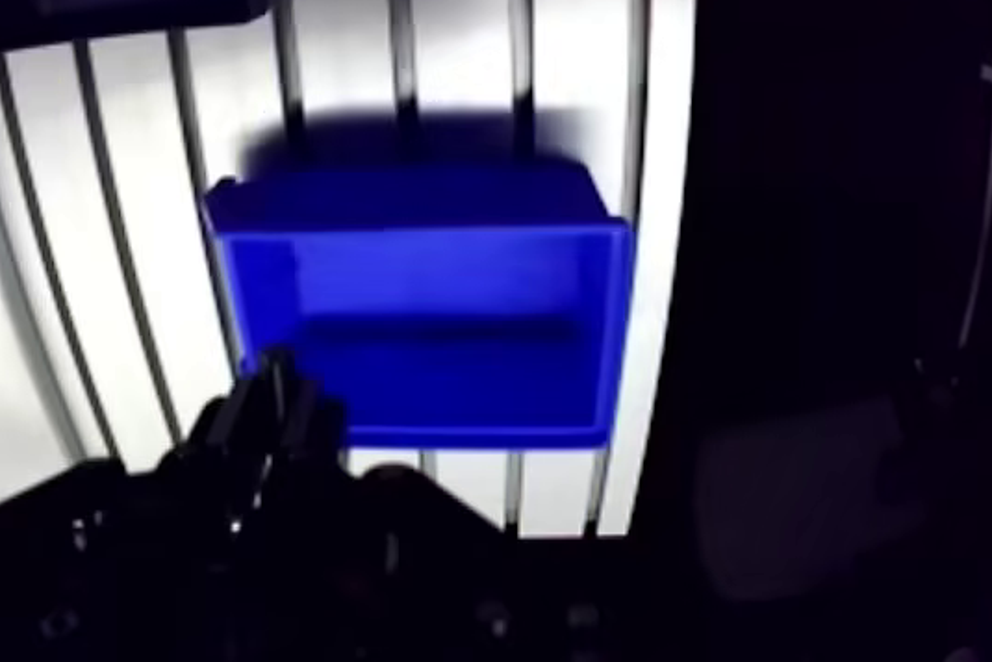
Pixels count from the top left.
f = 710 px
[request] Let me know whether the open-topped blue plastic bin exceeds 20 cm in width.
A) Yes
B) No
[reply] B)
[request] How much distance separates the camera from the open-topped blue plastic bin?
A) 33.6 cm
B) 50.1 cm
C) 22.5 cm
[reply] A)
